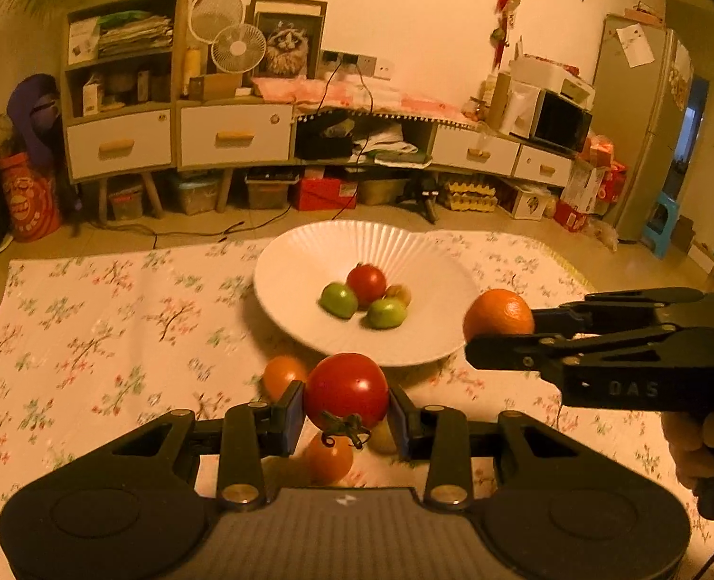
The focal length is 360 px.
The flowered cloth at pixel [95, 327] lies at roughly 26.0cm from the camera.
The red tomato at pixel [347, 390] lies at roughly 13.0cm from the camera.
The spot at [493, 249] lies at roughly 49.7cm from the camera.
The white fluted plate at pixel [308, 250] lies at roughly 36.3cm from the camera.
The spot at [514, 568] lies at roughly 3.7cm from the camera.
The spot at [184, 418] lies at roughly 8.8cm from the camera.
